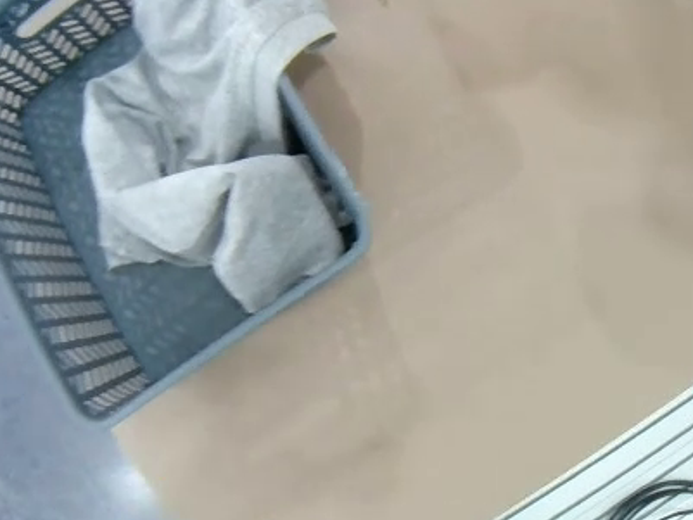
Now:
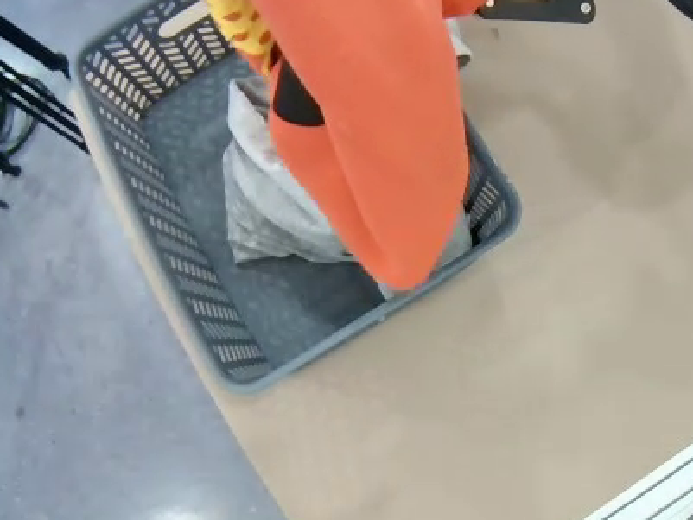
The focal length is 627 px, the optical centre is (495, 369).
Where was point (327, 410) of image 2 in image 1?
[206, 420]
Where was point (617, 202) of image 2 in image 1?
[516, 190]
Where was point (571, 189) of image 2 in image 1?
[463, 175]
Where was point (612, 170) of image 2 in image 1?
[512, 152]
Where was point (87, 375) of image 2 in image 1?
hidden
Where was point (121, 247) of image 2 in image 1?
hidden
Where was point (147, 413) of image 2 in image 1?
hidden
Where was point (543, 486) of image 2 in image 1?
[430, 497]
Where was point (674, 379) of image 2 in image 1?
[576, 384]
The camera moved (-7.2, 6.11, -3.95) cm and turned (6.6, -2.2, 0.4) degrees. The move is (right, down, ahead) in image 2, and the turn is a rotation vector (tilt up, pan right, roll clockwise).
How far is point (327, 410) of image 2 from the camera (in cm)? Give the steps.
Same point in image 1: (206, 420)
Lens distortion: too large to triangulate
Depth by eye ≈ 49.5 cm
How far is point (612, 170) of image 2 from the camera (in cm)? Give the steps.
Same point in image 1: (512, 152)
Lens distortion: too large to triangulate
Depth by eye ≈ 52.5 cm
